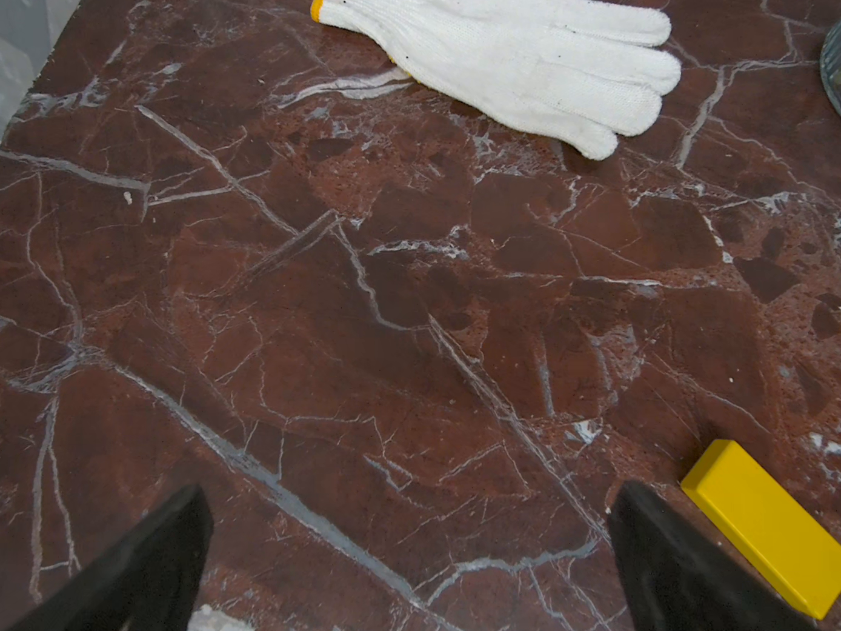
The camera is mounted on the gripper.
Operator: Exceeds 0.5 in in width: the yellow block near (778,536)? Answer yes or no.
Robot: yes
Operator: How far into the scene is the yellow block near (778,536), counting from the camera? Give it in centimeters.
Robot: 17.0 cm
